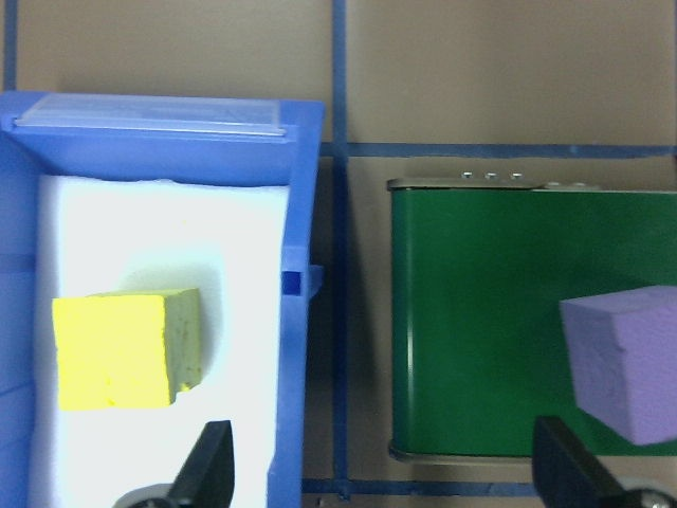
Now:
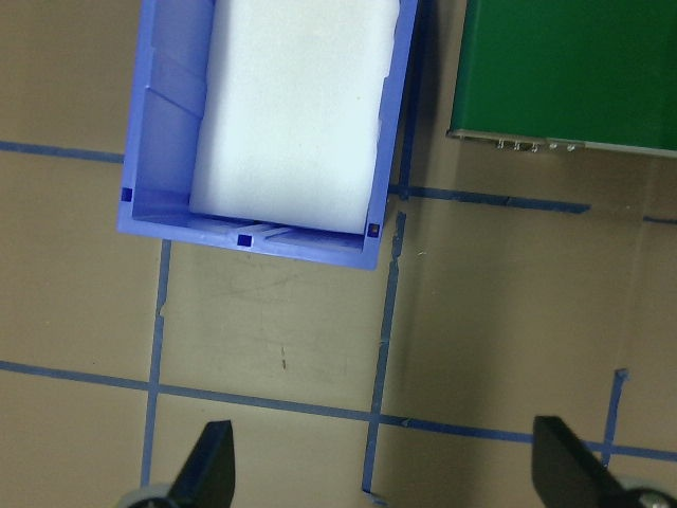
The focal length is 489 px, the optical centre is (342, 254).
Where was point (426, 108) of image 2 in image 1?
[361, 368]
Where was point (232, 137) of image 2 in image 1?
[83, 448]
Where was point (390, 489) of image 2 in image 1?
out of view
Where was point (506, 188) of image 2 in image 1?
[483, 470]
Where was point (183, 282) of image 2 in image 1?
out of view
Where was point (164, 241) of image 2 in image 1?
out of view
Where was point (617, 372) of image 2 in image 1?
out of view
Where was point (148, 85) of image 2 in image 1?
out of view
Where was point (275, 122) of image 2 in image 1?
[144, 422]
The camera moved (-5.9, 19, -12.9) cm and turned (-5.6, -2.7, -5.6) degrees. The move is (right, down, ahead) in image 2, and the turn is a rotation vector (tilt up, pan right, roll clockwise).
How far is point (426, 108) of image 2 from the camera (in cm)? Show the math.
In image 1: (361, 368)
Lens distortion: small
Corrected for the turn = (361, 368) rotated by (5.6, 2.7, 5.6) degrees = (375, 321)
Parallax in y = 321 − 108 = 213 px
Pixels from centre = 321 − 254 = 67 px
Depth = (focal length × move down − pixels from centre × move ahead) ÷ parallax = (489 × 19 − 67 × (-12.9)) ÷ 213 = (9291 − (-864.3)) ÷ 213 = 10155.3 ÷ 213 = 47.7 cm
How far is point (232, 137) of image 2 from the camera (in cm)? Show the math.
In image 1: (83, 448)
Lens distortion: small
Corrected for the turn = (83, 448) rotated by (5.6, 2.7, 5.6) degrees = (105, 367)
Parallax in y = 367 − 137 = 230 px
Pixels from centre = 367 − 254 = 113 px
Depth = (focal length × move down − pixels from centre × move ahead) ÷ parallax = (489 × 19 − 113 × (-12.9)) ÷ 230 = (9291 − (-1457.7)) ÷ 230 = 10748.7 ÷ 230 = 46.7 cm
